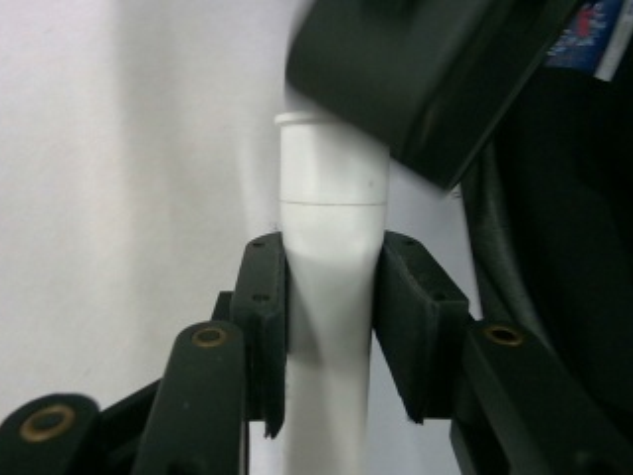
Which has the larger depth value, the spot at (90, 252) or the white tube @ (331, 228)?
spot at (90, 252)
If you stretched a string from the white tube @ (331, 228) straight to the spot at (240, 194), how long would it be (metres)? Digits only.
0.082
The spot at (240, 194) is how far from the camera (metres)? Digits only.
0.163
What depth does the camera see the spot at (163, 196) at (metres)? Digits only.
0.159
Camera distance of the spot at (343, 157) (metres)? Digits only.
0.085
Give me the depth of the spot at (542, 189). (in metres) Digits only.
0.229
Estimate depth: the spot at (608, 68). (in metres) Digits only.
0.227
